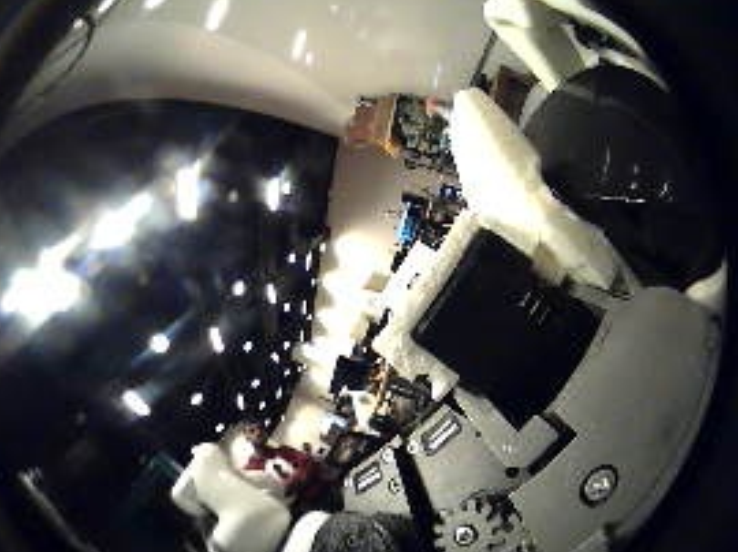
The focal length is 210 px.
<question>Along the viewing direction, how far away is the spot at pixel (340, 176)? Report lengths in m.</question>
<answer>Roughly 5.98 m</answer>
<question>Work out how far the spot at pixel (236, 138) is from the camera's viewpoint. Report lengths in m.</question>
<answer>Roughly 2.68 m</answer>
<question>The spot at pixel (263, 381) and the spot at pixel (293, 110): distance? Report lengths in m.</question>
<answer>Roughly 7.07 m</answer>
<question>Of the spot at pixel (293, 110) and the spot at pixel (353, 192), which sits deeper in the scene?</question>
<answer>The spot at pixel (353, 192)</answer>
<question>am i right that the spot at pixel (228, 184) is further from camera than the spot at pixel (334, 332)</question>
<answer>No</answer>
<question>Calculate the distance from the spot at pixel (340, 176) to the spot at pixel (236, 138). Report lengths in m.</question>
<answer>Roughly 3.64 m</answer>
